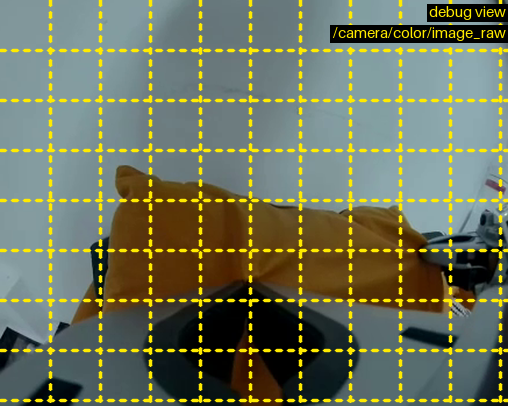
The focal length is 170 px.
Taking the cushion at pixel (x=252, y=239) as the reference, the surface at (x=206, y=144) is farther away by 15.9 centimetres.
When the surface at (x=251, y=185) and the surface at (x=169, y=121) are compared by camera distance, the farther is the surface at (x=251, y=185).
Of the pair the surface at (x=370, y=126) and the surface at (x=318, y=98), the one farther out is the surface at (x=370, y=126).
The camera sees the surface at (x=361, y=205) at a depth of 46.3 centimetres.
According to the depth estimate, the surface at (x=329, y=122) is 32.9 centimetres from the camera.
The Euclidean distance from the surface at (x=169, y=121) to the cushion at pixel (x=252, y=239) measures 25.0 centimetres.
